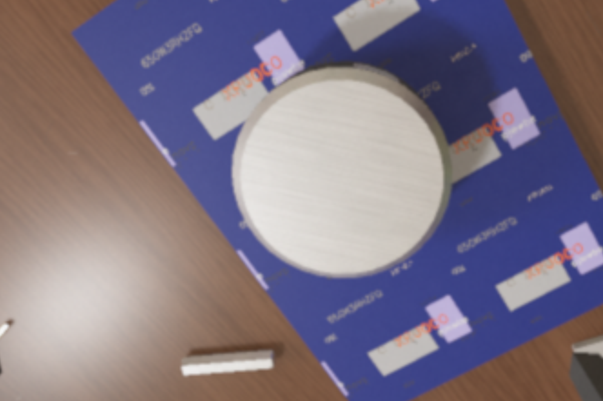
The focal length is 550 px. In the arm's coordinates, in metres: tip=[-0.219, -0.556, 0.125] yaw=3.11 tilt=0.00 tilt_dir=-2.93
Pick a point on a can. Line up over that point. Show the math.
Can: at (342, 169)
Where the gripper would land: (329, 173)
Offset right in the image ≈ 0.005 m
Offset up in the image ≈ 0.001 m
Image right, in the arm's axes = (cos(yaw), sin(yaw)) = (cos(3.11), sin(3.11)) = (-1.000, 0.032)
Image up, in the arm's axes = (-sin(yaw), cos(yaw)) = (-0.032, -1.000)
Move = offset right × image right + offset up × image up = 0.005 × (-1.000, 0.032) + 0.001 × (-0.032, -1.000) = (-0.005, -0.001) m
New position = tip + move = (-0.219, -0.556) + (-0.005, -0.001) = (-0.224, -0.557) m
Length of the move = √((-0.005)² + (-0.001)²) = 0.005 m
Lined up before the move (within 0.02 m)? 0.005 < 0.02, so yes
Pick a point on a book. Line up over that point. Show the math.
Book: at (418, 17)
Where the gripper would land: (329, 173)
Offset right in the image ≈ 0.034 m
Offset up in the image ≈ 0.056 m
Image right, in the arm's axes = (cos(yaw), sin(yaw)) = (cos(3.11), sin(3.11)) = (-1.000, 0.032)
Image up, in the arm's axes = (-sin(yaw), cos(yaw)) = (-0.032, -1.000)
Move = offset right × image right + offset up × image up = 0.034 × (-1.000, 0.032) + 0.056 × (-0.032, -1.000) = (-0.036, -0.055) m
New position = tip + move = (-0.219, -0.556) + (-0.036, -0.055) = (-0.255, -0.611) m
Length of the move = √((-0.036)² + (-0.055)²) = 0.066 m
Lined up before the move (within 0.02 m)? 0.066 ≥ 0.02, so no
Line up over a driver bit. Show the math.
Driver bit: at (229, 361)
Where the gripper would land: (329, 173)
Offset right in the image ≈ -0.055 m
Offset up in the image ≈ -0.111 m
Image right, in the arm's axes = (cos(yaw), sin(yaw)) = (cos(3.11), sin(3.11)) = (-1.000, 0.032)
Image up, in the arm's axes = (-sin(yaw), cos(yaw)) = (-0.032, -1.000)
Move = offset right × image right + offset up × image up = -0.055 × (-1.000, 0.032) + (-0.111) × (-0.032, -1.000) = (0.059, 0.109) m
New position = tip + move = (-0.219, -0.556) + (0.059, 0.109) = (-0.160, -0.447) m
Length of the move = √(0.059² + 0.109²) = 0.124 m
Lined up before the move (within 0.02 m)? 0.124 ≥ 0.02, so no
